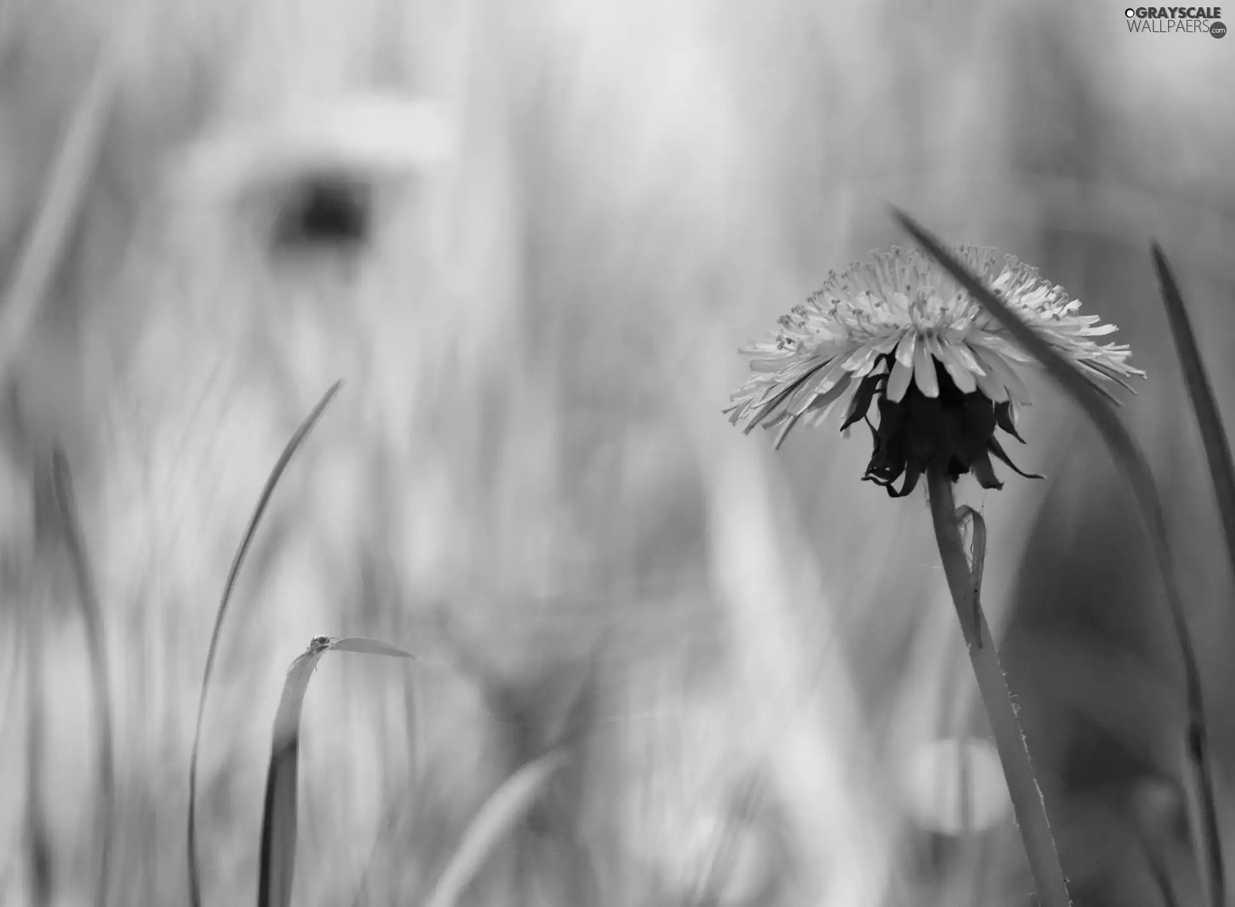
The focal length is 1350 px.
Give me the longest visible dimension of the dandelion flower near column 918, row 361. Tell me briefly. Maybe 0.04 m.
In this picture, how far from the camera is the dandelion flower near column 918, row 361? Answer in a sentence. It's 0.14 m away.
